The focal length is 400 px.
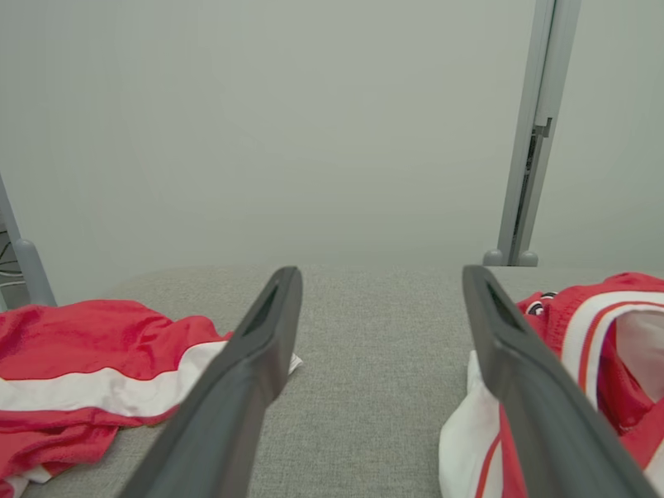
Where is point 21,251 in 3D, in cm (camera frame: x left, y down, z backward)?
(60.8, 0.5, -86.9)

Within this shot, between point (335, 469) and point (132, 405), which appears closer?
point (335, 469)

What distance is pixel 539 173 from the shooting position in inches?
27.46

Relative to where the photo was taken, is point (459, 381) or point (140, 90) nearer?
point (459, 381)

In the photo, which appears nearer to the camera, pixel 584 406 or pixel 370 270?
pixel 584 406

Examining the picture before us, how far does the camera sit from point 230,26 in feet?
2.178

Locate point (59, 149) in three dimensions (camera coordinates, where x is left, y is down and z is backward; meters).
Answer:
(0.485, -0.178, -0.785)

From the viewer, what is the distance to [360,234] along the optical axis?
2.604ft

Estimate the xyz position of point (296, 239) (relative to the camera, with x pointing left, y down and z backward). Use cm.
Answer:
(6.7, -2.0, -81.4)

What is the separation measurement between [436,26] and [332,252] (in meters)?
0.442

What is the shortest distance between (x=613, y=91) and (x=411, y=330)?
23.85 inches

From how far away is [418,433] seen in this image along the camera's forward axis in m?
0.238

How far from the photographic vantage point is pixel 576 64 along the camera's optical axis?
615 mm

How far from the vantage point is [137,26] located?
680 mm

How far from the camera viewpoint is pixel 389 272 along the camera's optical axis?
458mm

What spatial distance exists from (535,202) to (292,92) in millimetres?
484

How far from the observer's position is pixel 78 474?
240 mm

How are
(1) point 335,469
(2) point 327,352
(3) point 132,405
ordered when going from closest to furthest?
(1) point 335,469, (3) point 132,405, (2) point 327,352

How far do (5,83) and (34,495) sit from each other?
0.767 meters

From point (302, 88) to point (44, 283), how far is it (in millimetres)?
680

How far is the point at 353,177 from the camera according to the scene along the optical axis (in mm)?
747

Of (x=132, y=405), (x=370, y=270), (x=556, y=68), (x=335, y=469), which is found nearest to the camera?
(x=335, y=469)
